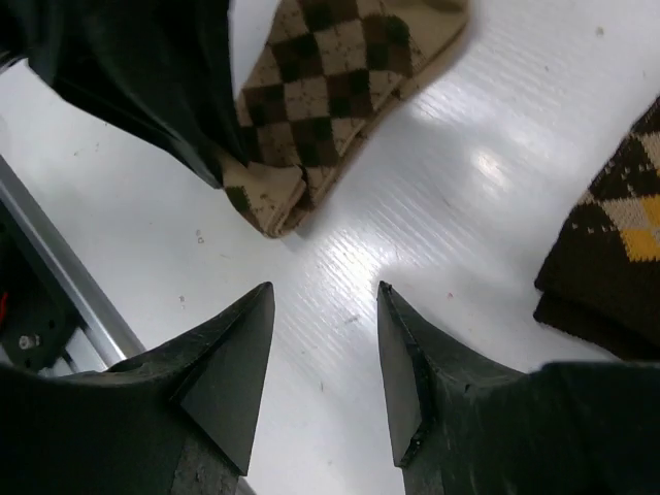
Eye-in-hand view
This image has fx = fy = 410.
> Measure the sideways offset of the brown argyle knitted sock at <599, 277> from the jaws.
0.102 m right
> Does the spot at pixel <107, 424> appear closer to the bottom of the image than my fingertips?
yes
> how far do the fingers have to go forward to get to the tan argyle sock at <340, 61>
0.121 m
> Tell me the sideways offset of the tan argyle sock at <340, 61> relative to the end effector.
0.005 m right
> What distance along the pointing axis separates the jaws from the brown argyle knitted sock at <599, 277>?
0.006 m
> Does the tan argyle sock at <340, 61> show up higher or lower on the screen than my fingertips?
higher
